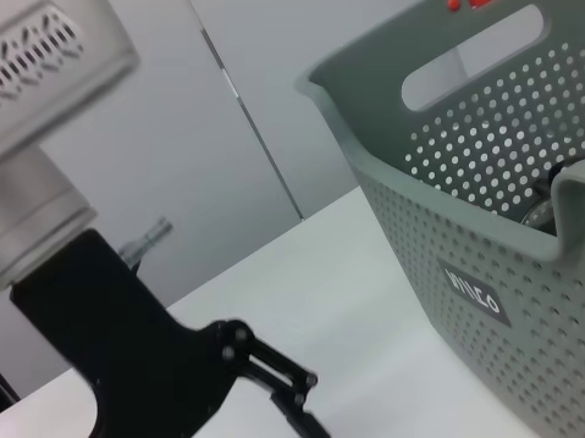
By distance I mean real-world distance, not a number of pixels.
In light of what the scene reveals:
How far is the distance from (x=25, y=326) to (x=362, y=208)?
1.286 ft

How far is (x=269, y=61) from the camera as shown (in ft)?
2.56

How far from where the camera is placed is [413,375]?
0.46m

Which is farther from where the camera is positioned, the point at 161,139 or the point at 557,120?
the point at 161,139

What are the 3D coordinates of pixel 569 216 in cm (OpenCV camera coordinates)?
(7.8, -0.1, 20.9)

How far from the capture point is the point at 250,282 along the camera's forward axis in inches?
26.80

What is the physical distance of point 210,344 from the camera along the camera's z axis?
33.8cm

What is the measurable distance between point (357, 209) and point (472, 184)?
21.6 cm

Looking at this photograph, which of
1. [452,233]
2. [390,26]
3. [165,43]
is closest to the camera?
[452,233]

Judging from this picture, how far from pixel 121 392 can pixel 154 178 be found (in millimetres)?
491

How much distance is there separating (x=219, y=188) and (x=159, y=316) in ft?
1.61

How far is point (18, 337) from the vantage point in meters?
0.82

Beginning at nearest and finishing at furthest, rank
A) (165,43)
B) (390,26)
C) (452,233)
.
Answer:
(452,233) → (390,26) → (165,43)

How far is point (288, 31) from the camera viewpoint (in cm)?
77.5

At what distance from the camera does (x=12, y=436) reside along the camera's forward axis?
639 millimetres

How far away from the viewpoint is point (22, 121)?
275mm

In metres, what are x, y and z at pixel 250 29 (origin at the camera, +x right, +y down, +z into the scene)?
(-0.043, -0.195, 0.766)

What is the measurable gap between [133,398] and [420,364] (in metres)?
0.21

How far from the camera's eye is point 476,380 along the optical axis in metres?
0.43

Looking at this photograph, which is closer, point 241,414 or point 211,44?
point 241,414

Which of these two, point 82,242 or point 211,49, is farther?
point 211,49

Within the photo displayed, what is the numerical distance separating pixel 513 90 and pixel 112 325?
1.051 ft

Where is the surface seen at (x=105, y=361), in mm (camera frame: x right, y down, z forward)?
(-79, 61, 316)
